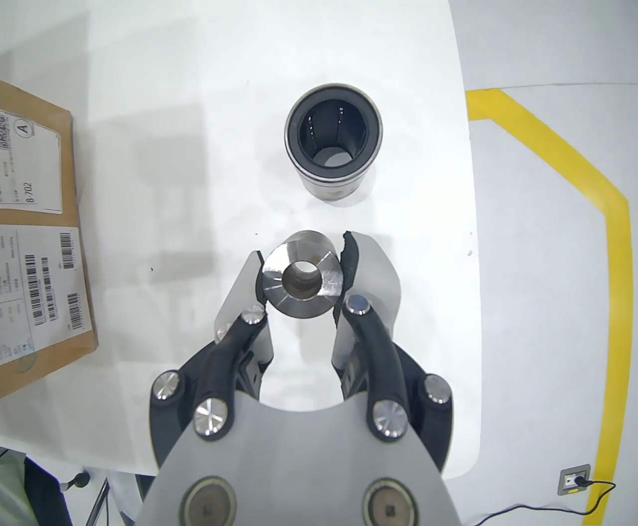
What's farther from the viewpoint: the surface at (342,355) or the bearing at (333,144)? The bearing at (333,144).
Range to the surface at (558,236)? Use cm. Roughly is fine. 70 centimeters.
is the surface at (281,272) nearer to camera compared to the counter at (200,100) Yes.
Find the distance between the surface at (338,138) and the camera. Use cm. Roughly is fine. 17 centimeters.
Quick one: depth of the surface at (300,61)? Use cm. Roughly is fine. 19 centimeters.
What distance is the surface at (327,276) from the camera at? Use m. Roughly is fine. 0.10 meters.
